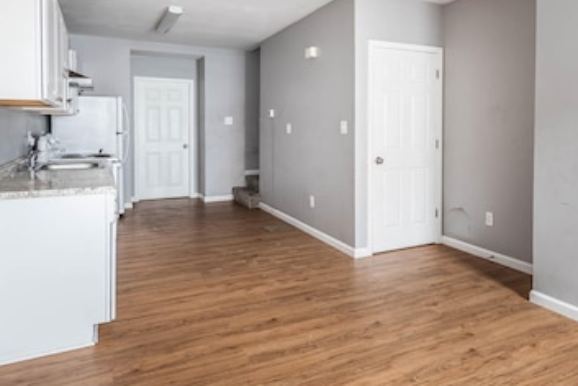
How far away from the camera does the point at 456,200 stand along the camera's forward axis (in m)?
4.32

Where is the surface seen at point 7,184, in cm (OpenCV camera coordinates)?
(-153, -7, 290)

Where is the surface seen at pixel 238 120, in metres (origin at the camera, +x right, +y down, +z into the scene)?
(-0.77, -1.21, 7.57)

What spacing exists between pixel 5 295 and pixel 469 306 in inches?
105

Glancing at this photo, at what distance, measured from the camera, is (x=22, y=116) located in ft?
15.3

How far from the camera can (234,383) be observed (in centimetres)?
236

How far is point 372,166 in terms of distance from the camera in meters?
4.15

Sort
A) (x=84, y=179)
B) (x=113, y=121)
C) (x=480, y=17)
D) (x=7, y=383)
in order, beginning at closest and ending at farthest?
(x=7, y=383), (x=84, y=179), (x=480, y=17), (x=113, y=121)

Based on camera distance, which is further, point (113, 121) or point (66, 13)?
point (113, 121)

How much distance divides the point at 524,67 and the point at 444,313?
2074mm

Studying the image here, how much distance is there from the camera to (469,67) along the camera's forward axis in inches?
155

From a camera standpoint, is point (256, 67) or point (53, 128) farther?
point (256, 67)

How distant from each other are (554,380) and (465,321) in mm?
723

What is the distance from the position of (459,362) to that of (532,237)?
1.37m

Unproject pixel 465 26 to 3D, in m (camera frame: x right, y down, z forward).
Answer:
(1.69, -1.59, 3.94)

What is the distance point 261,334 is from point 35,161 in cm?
251

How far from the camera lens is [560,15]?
2519 millimetres

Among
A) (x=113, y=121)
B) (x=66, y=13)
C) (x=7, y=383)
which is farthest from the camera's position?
(x=113, y=121)

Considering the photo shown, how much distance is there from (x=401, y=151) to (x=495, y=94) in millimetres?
1038

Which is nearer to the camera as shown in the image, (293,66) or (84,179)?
(84,179)

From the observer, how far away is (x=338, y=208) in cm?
449

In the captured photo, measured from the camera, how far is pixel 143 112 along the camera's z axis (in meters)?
7.58

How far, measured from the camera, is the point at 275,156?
6.23 meters
